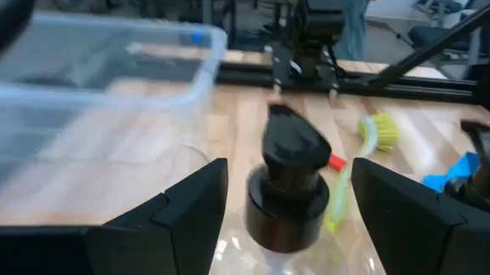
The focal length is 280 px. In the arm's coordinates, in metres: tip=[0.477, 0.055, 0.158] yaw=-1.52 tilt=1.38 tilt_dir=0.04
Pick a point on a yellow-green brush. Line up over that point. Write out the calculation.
Yellow-green brush: at (377, 128)
Spot straight below the gripper: (292, 172)
Error right in the image ≈ 0.153 m
Error up in the image ≈ 0.253 m
Image right, in the arm's axes = (cos(yaw), sin(yaw)) = (cos(-1.52), sin(-1.52)) = (0.051, -0.999)
Image up, in the arm's axes = (-sin(yaw), cos(yaw)) = (0.999, 0.051)
Move = error right * image right + error up * image up = 0.153 * (0.051, -0.999) + 0.253 * (0.999, 0.051) = (0.261, -0.140) m
Target = tip + move = (0.477, 0.055) + (0.261, -0.140) = (0.738, -0.085) m
Length of the move = sqrt(0.261^2 + (-0.140)^2) = 0.296 m
Lined up already (within 0.02 m)? 0.296 >= 0.02, so no
